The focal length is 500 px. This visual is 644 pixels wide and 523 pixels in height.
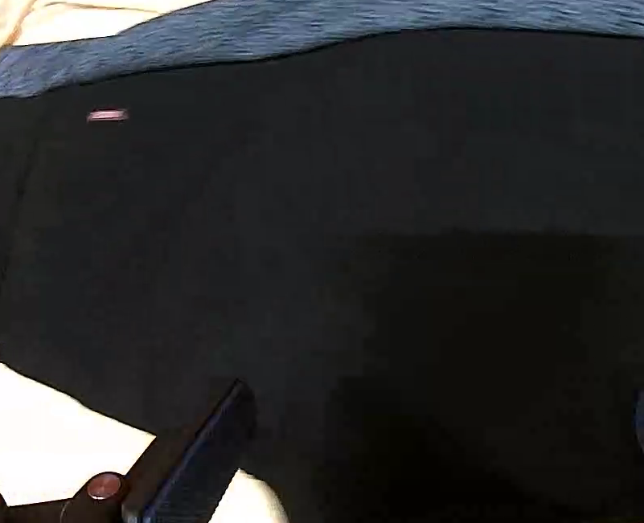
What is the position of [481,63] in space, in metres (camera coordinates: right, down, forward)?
(0.063, -0.082, 0.183)

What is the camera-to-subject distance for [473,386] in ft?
0.547

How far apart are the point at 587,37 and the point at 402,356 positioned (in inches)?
5.89

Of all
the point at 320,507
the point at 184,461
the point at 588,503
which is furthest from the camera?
the point at 320,507

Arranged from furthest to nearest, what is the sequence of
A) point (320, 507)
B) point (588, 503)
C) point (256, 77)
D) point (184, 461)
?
point (256, 77)
point (320, 507)
point (588, 503)
point (184, 461)

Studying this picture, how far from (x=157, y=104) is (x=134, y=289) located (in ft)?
0.327

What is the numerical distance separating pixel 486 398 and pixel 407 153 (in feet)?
0.323

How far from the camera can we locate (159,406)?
0.217 meters

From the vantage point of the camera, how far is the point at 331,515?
0.185 metres

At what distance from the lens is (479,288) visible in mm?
170

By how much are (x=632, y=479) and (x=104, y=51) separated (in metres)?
0.355

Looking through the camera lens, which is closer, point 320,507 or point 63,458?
point 320,507

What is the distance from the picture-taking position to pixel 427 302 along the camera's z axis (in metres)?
0.177

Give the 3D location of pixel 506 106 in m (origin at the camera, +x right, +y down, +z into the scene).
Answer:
(0.070, -0.061, 0.177)

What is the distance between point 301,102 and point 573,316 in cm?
14.8

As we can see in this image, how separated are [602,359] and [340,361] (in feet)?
0.318

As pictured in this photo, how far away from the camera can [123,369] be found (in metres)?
0.228

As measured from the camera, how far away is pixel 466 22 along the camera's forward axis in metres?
0.184

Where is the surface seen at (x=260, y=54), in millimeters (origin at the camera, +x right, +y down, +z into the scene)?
(-34, -100, 227)

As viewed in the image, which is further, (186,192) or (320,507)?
(186,192)

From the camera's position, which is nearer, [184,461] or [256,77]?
[184,461]

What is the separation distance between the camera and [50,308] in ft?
0.825

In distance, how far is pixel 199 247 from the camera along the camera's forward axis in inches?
8.84
